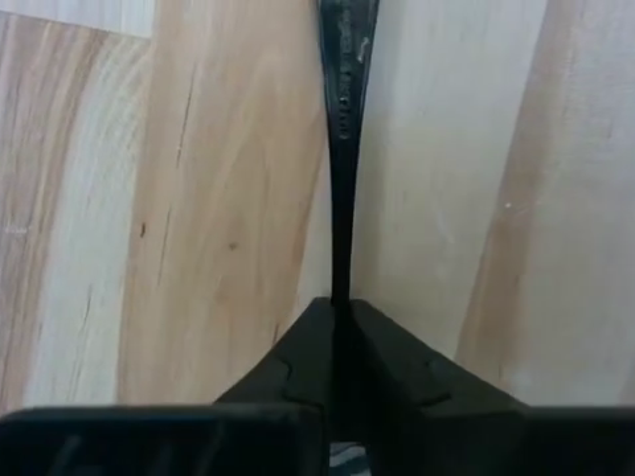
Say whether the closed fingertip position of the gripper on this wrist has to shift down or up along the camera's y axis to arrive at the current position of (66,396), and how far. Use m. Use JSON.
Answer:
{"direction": "down", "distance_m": 0.020}

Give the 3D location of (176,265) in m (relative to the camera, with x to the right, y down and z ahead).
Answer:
(-0.034, 0.006, 0.100)

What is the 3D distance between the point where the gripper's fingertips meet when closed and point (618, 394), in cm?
7.3

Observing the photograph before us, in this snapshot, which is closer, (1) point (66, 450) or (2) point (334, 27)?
(1) point (66, 450)

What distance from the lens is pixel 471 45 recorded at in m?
0.094

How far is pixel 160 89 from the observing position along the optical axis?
0.093m

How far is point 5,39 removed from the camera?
9.0 centimetres

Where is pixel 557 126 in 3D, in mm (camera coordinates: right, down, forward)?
(54, -25, 98)

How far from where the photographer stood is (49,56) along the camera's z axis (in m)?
0.091

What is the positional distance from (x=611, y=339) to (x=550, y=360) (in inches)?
0.61

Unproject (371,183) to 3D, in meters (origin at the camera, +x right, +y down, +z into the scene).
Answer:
(0.012, -0.012, 0.098)

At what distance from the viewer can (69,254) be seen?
0.099 metres

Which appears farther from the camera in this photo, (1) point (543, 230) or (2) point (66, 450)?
(1) point (543, 230)

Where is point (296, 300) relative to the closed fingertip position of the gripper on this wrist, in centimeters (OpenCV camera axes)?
(-1.1, -0.5, -0.7)

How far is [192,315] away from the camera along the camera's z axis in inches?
4.04

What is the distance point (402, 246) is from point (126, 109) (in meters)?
0.070

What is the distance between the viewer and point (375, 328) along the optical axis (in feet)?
0.284

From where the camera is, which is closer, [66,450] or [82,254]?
[66,450]

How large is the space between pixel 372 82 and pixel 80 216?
74mm

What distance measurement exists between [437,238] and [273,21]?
6.1 centimetres

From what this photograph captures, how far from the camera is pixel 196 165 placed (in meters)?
0.097

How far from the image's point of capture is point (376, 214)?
0.327 feet

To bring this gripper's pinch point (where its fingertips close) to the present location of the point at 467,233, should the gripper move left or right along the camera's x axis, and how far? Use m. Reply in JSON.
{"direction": "right", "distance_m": 0.029}

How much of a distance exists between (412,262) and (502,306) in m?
0.025

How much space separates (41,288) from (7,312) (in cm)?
1.1
